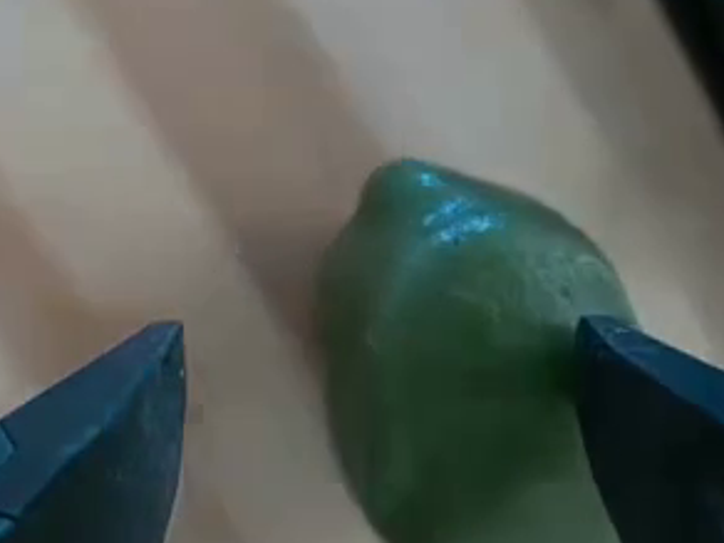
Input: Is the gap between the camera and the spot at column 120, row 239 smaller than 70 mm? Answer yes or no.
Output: no
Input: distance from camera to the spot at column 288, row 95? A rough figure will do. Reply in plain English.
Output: Approximately 144 mm.
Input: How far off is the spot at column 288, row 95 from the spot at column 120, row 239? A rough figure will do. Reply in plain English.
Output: About 40 mm.
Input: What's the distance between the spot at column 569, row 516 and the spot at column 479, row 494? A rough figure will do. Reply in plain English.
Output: 14 mm or so.
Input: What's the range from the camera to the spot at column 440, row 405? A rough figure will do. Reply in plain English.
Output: Depth: 115 mm.
